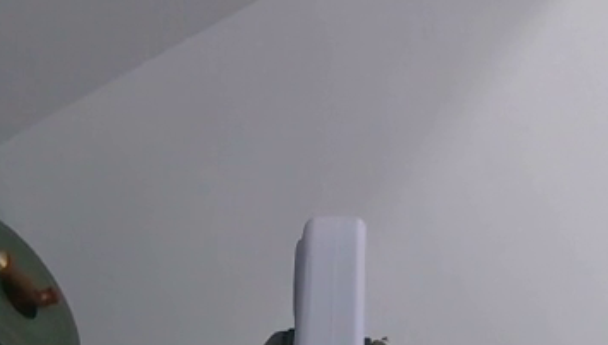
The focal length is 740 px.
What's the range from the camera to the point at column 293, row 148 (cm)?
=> Approximately 98.6 cm.
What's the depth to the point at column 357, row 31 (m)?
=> 1.022 m, roughly.
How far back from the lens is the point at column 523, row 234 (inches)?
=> 35.7 in, roughly.
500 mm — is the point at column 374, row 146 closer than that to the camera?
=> No
